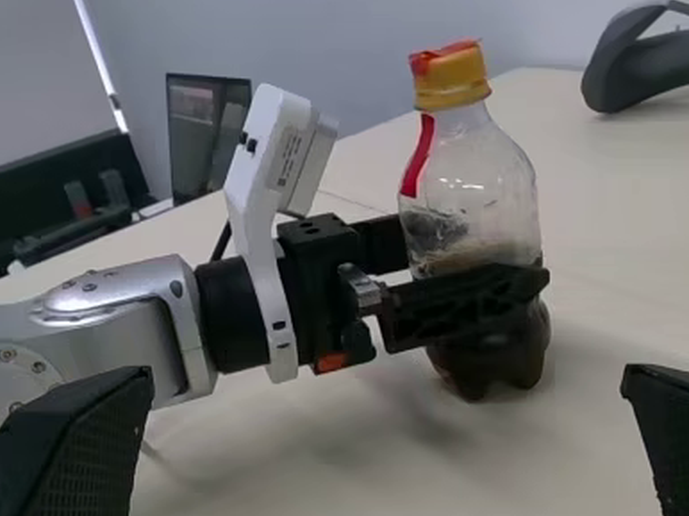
> If the gripper ignored the item closer to the image's top edge, which of the yellow cap seen at (447, 72) or the bottle seen at (466, 200) would it pick?
the bottle
> If a printed copy of the photo were rotated by 180 degrees once, where would the bottle seen at (466, 200) be, left or right?
left
> Is the bottle seen at (466, 200) less or more of a hazard to an arm working on the right side of the view than to one on the left?
more
